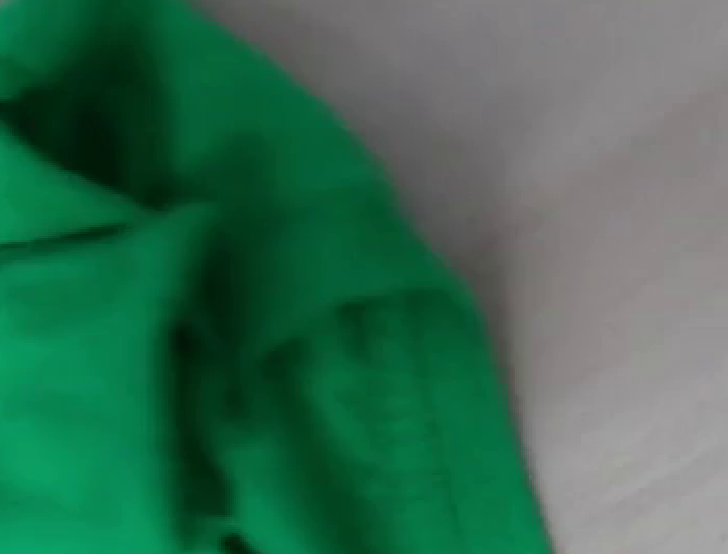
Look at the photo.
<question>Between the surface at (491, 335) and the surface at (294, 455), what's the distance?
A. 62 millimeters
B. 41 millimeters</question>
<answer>B.</answer>
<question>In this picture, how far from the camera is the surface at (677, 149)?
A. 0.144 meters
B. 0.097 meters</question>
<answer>A.</answer>
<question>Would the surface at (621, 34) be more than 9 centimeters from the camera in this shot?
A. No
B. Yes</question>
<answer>B.</answer>
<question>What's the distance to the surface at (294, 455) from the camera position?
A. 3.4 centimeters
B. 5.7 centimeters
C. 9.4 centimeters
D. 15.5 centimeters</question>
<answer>D.</answer>
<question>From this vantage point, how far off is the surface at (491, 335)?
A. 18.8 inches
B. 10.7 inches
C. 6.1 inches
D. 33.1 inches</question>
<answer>C.</answer>
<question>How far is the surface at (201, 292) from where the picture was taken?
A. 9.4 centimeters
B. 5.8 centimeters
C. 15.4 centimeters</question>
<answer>C.</answer>
